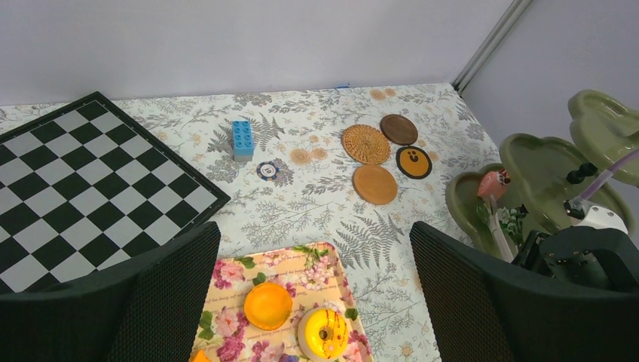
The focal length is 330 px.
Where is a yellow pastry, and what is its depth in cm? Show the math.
Pixel: (322, 329)
Endpoints: (298, 335), (347, 335)
Size in pixels = 347 - 298 = 49 px
Physical size ≈ 6.6 cm
Depth = focal length * physical size / size in pixels = 330 * 6.6 / 49 = 44.4 cm
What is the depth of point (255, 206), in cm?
54.2
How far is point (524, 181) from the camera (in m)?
0.521
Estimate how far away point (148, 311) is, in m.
0.086
